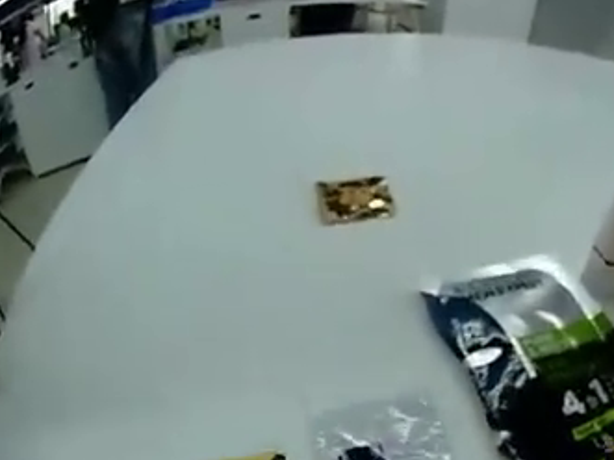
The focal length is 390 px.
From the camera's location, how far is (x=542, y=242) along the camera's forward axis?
0.268 meters

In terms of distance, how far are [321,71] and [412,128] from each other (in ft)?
0.969

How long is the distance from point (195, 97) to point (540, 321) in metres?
0.609

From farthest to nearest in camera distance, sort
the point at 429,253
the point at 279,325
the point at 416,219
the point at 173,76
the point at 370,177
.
the point at 173,76 → the point at 370,177 → the point at 416,219 → the point at 429,253 → the point at 279,325

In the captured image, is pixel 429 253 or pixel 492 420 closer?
pixel 492 420

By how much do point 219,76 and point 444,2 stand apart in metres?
2.217

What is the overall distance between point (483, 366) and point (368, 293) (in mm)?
87

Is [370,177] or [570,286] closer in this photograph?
[570,286]

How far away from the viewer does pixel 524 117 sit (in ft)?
1.542

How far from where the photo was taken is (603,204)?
0.302 m

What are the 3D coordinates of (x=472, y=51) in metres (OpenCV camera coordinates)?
(0.351, -0.438, 0.804)

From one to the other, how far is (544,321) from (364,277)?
122mm

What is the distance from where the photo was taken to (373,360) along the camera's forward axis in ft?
0.685

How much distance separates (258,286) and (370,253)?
8.2cm

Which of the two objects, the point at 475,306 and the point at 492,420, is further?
the point at 475,306

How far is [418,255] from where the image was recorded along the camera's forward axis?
0.890ft

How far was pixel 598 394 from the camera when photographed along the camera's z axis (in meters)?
0.159

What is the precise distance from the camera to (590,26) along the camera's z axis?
215.4cm

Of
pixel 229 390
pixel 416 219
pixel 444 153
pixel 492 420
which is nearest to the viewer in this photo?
pixel 492 420

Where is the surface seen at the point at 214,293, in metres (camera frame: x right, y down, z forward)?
(-0.066, 0.041, 0.266)

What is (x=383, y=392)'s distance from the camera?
0.192 metres

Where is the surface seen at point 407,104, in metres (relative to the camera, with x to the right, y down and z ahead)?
(0.126, -0.173, 0.506)

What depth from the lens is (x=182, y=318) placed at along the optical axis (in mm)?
253
